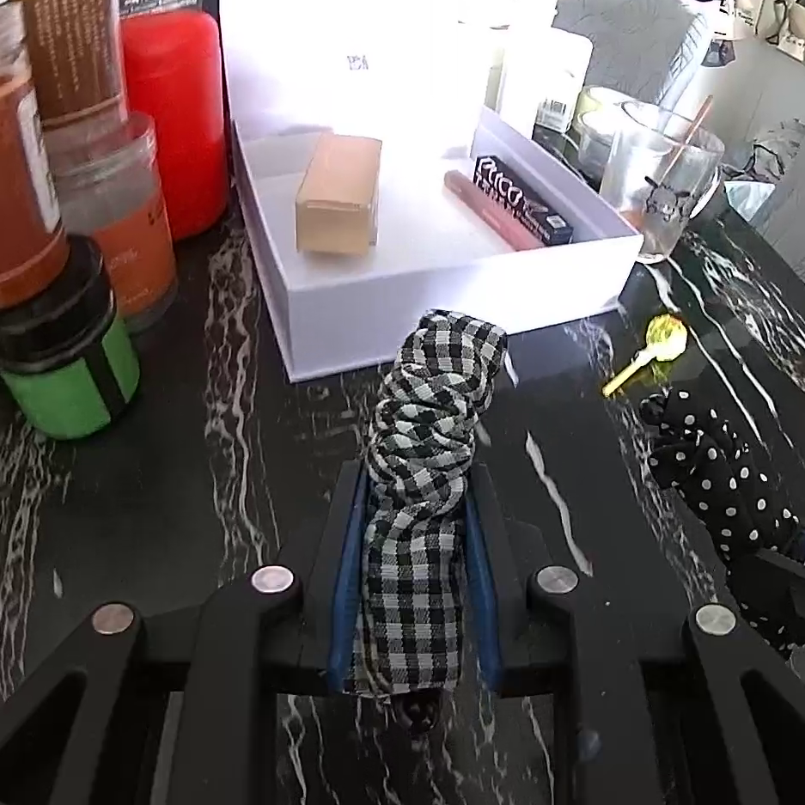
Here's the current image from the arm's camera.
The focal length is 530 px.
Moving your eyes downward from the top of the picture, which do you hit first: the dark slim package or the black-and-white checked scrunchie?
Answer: the dark slim package
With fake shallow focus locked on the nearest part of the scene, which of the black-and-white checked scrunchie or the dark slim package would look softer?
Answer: the dark slim package
